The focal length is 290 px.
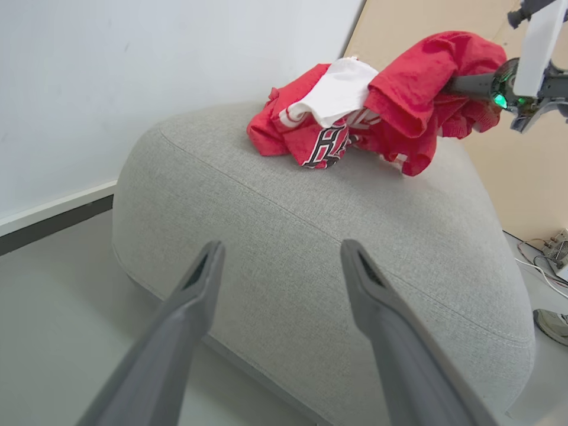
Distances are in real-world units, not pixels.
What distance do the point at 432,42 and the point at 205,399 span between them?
56.3 centimetres

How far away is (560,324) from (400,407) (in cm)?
115.2

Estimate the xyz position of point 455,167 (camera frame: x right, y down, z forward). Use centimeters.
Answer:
(30.6, -8.2, 52.0)

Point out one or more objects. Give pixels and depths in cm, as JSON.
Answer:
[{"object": "red garment", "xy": [417, 77], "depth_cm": 32.1}, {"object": "jersey", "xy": [310, 130], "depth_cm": 32.8}]

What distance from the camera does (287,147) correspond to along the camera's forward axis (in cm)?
34.9

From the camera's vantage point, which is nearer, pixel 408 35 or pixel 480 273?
pixel 480 273

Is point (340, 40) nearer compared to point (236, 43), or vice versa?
point (236, 43)

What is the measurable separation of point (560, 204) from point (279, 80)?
1328 millimetres

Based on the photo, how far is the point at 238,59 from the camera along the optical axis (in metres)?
0.796

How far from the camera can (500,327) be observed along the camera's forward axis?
27.8 centimetres

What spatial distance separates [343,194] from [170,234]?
8.29 inches

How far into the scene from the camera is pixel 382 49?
1.423 m

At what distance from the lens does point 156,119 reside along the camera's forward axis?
2.128 ft

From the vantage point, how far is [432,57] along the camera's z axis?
0.332 metres

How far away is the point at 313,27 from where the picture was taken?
1.093m

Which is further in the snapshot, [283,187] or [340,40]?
[340,40]

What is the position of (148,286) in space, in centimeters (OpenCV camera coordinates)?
(-19.5, 10.6, 40.1)

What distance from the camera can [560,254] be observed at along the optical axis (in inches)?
48.44
